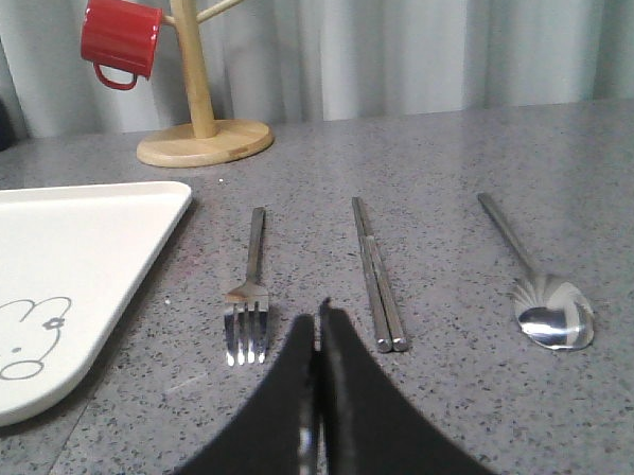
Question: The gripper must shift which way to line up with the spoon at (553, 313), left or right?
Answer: Right, judging by the image.

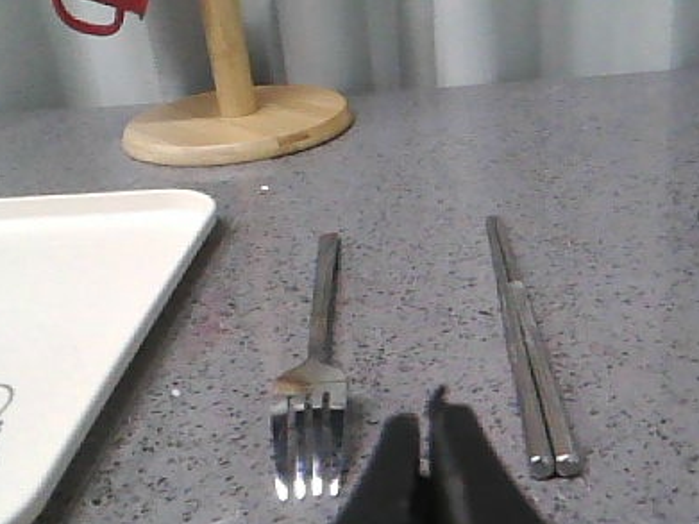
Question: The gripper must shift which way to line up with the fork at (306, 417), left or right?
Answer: Left, judging by the image.

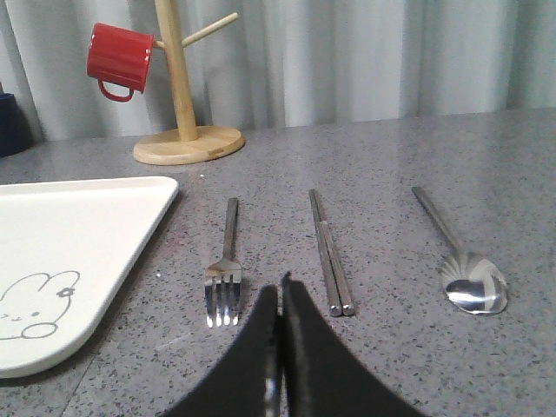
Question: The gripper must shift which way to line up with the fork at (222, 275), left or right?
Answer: Left, judging by the image.

